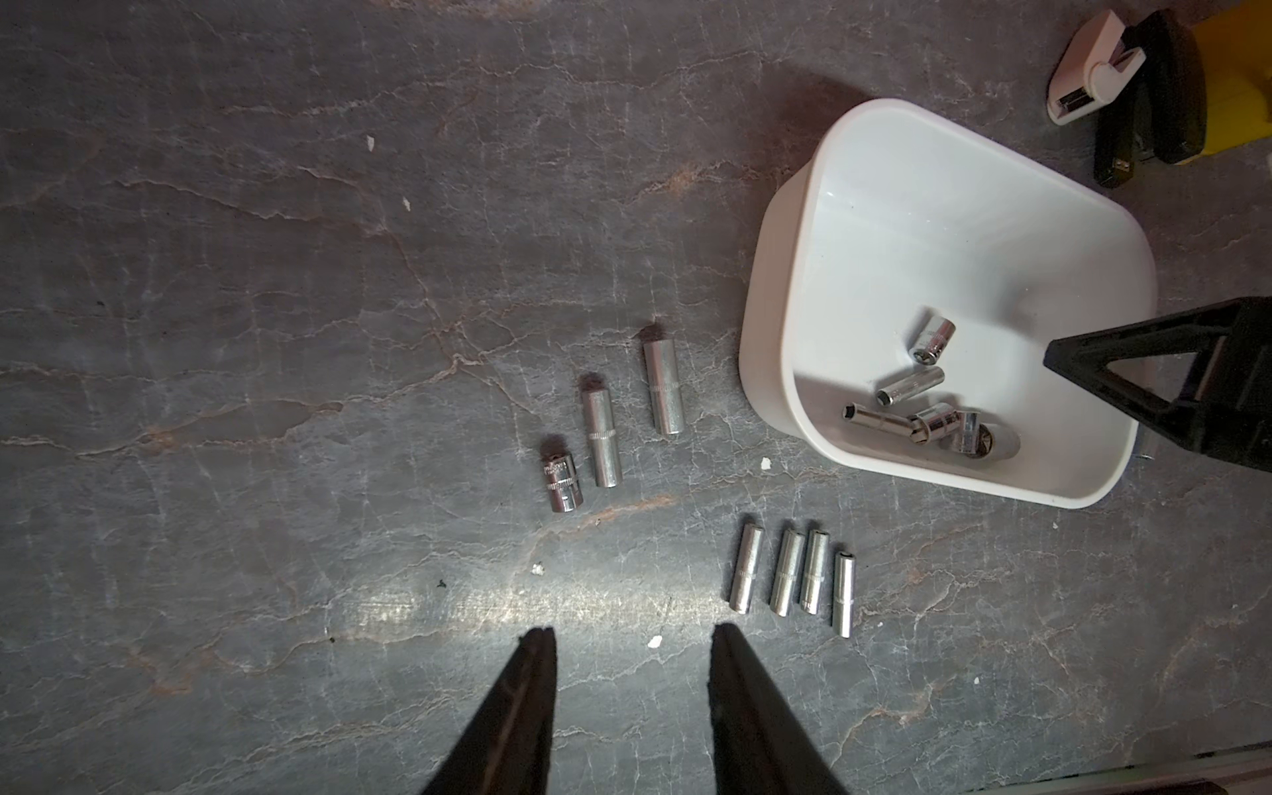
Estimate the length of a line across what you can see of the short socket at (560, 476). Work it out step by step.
Physical span ~ 2.8 cm
Endpoints: (555, 454), (569, 512)
Span in the image = sqrt((569 - 555)**2 + (512 - 454)**2) = 60 px
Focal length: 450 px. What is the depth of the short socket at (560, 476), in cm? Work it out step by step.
Depth = focal length * physical span / span in the image = 450 * 2.8 / 60 = 21.0 cm
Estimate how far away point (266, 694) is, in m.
0.20
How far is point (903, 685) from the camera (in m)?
0.30
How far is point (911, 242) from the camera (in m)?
0.29
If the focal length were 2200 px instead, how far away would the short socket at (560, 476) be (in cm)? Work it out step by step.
Depth = focal length * physical span / span in the image = 2200 * 2.8 / 60 = 102.7 cm
